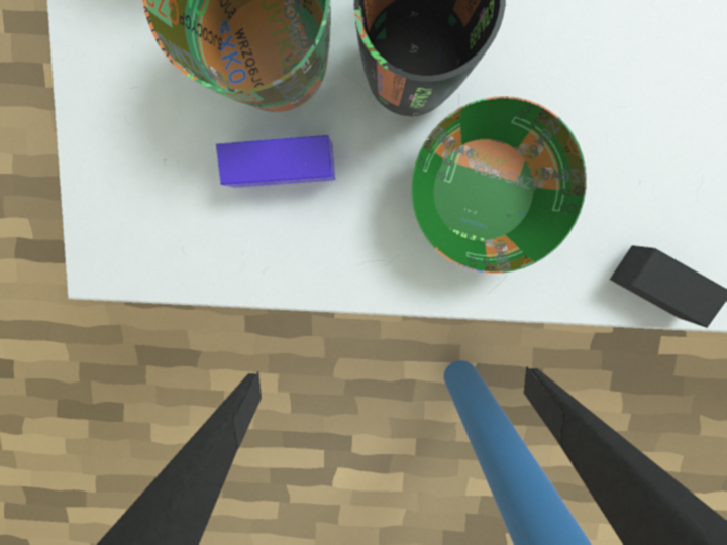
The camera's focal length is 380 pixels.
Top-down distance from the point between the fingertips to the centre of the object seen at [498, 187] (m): 0.11
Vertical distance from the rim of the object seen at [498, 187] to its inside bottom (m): 0.03
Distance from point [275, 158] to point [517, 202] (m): 0.17
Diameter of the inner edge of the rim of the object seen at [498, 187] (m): 0.10
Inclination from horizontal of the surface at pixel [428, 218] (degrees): 60
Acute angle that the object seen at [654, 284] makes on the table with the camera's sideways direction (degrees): 28
